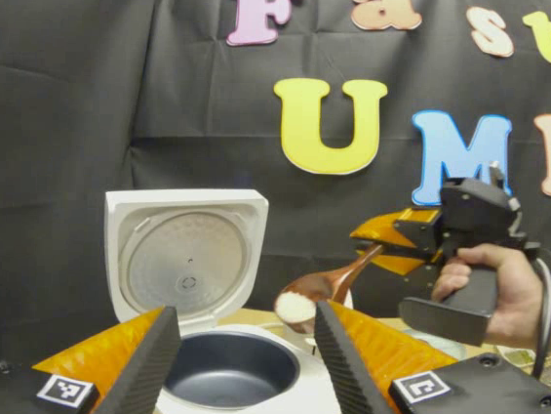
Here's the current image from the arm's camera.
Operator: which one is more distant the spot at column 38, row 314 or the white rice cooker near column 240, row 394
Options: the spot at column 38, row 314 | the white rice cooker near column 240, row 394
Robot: the spot at column 38, row 314
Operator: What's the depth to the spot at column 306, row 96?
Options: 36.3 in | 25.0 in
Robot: 36.3 in
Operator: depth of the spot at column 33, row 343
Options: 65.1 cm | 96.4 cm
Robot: 65.1 cm
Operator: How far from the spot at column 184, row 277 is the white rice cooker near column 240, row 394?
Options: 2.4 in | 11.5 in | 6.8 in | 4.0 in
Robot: 11.5 in
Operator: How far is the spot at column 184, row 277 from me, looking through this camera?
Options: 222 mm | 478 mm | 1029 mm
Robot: 478 mm
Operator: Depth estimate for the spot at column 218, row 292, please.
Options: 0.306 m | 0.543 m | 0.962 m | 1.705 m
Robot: 0.543 m
